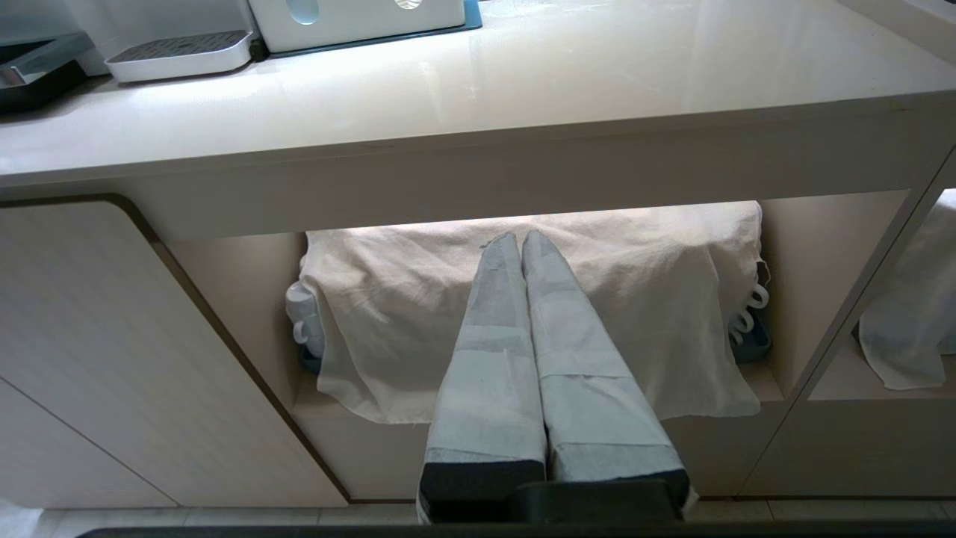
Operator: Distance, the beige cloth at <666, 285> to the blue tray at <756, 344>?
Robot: ~210 mm
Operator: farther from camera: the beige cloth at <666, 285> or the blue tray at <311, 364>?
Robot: the blue tray
